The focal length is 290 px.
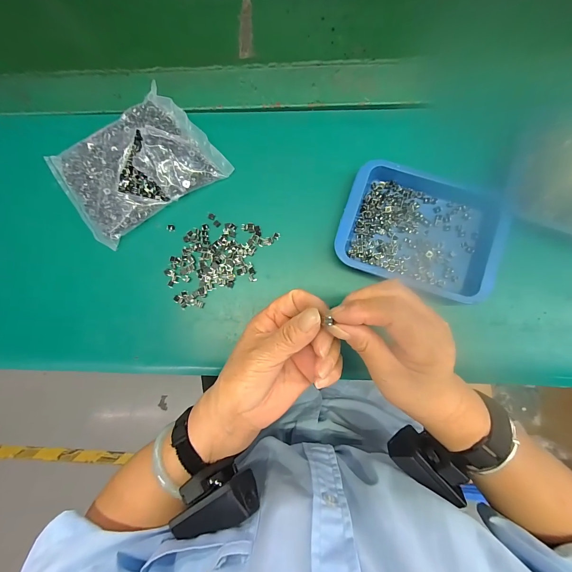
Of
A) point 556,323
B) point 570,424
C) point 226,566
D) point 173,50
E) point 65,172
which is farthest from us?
point 570,424

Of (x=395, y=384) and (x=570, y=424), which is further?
(x=570, y=424)

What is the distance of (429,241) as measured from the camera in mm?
304

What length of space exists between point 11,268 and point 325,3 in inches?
46.54

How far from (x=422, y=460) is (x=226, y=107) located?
406 millimetres

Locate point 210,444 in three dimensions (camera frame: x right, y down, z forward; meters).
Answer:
(-0.061, 0.128, 0.232)

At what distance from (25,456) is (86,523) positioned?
4.204 feet

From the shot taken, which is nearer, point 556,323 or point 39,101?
point 556,323

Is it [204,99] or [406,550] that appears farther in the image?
[204,99]

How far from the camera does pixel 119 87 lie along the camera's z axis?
1.118 feet

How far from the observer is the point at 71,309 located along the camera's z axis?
4.082 ft

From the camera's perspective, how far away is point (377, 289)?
0.643 ft

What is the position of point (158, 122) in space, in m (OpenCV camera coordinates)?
(-0.143, -0.182, 0.320)

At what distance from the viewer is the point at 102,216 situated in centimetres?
31.5

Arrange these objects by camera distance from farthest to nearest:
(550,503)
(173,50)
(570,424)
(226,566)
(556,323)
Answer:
(570,424)
(173,50)
(556,323)
(550,503)
(226,566)

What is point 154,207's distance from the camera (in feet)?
1.069

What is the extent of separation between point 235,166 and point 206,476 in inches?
11.89

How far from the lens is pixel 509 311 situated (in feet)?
0.968

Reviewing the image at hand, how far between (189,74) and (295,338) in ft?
1.155

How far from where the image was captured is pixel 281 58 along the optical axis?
347 millimetres

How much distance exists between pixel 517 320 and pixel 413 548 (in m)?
0.231

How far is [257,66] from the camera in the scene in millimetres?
344

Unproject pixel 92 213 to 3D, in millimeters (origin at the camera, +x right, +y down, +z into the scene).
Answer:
(-215, -81, 319)
